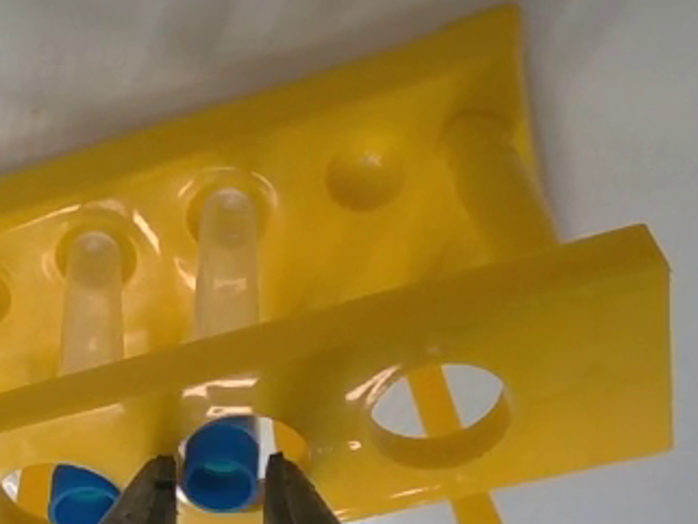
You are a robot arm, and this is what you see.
Q: Checking: how far is the point at 636,303 from the point at 472,96?
[a] 21 cm
[b] 8 cm
[c] 13 cm
A: [b]
Q: What's the z-distance of the point at 175,5 from the camera?
[a] 10 cm
[b] 14 cm
[c] 20 cm
A: [c]
Q: What's the range from the camera to the point at 549,44?
[a] 15 cm
[b] 32 cm
[c] 47 cm
[d] 21 cm
A: [d]
